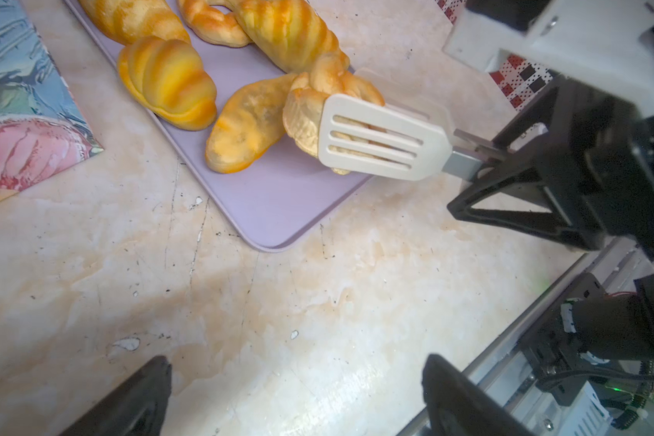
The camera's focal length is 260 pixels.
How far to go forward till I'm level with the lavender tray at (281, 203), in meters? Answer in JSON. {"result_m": 0.184}
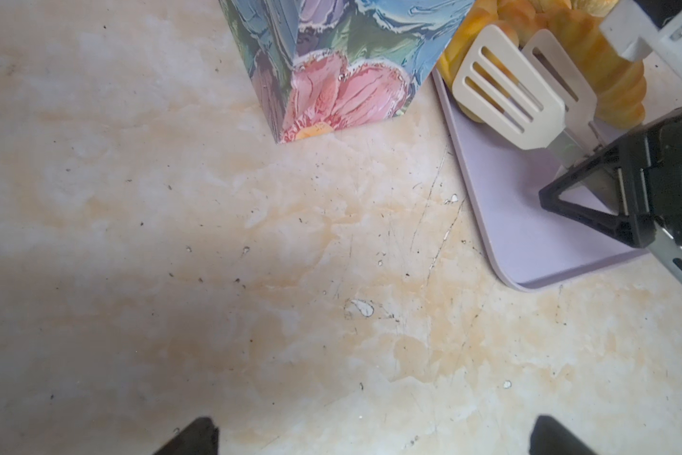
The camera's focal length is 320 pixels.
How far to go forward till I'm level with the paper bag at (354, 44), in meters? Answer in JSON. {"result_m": 0.133}
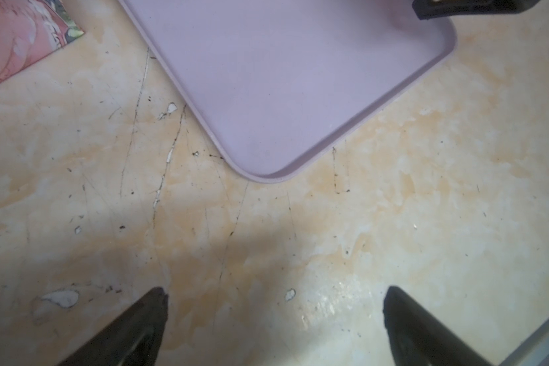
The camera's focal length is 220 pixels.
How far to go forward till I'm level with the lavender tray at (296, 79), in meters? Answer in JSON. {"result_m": 0.132}
